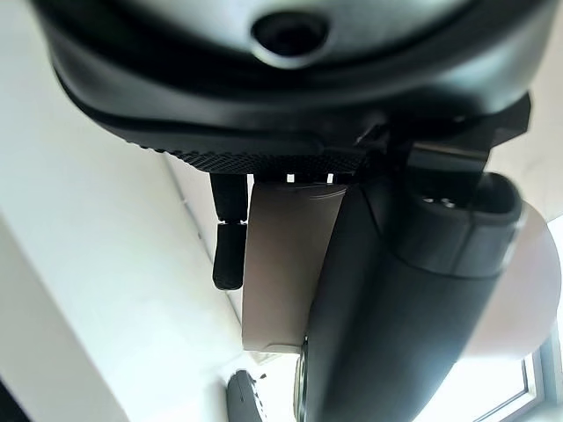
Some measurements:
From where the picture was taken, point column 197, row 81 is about 5 centimeters away.
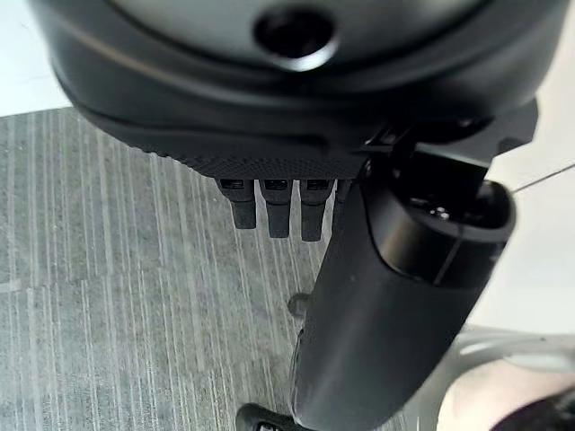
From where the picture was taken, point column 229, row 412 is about 54 centimeters away.
